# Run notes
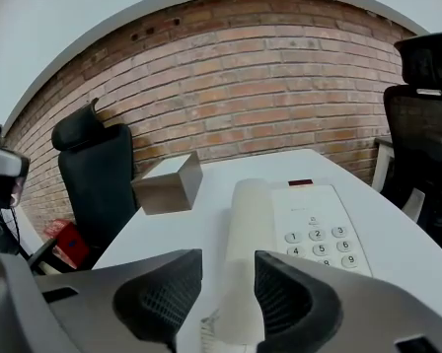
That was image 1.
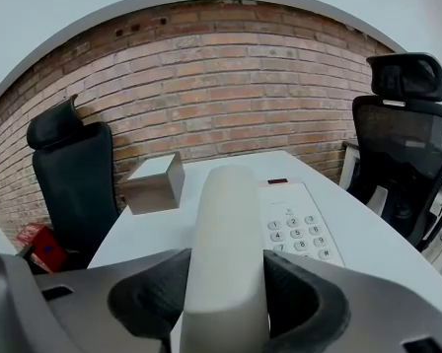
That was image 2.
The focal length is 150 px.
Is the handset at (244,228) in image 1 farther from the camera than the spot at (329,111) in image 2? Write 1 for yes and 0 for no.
0
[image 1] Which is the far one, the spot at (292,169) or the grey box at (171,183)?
spot at (292,169)
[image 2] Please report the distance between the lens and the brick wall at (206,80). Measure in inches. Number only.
22
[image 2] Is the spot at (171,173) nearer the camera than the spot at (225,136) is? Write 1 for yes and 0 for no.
1
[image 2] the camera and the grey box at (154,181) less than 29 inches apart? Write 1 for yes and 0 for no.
1
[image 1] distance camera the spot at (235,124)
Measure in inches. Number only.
24
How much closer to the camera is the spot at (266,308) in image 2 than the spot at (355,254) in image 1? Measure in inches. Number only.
2
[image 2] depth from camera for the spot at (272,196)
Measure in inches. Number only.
10
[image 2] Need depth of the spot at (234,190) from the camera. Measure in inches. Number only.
4
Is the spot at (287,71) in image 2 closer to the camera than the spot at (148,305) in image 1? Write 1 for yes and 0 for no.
0
